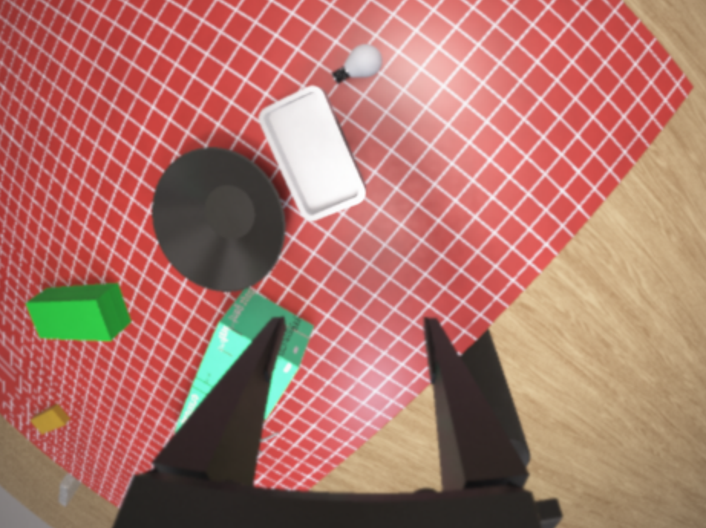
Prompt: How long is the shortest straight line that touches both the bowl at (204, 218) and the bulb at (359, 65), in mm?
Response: 87

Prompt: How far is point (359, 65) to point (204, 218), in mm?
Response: 190

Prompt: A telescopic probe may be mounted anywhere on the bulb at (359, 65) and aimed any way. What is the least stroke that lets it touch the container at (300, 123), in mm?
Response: 13

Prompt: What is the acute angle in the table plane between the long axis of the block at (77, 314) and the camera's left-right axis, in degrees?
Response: 7

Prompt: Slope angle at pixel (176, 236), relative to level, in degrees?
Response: 43

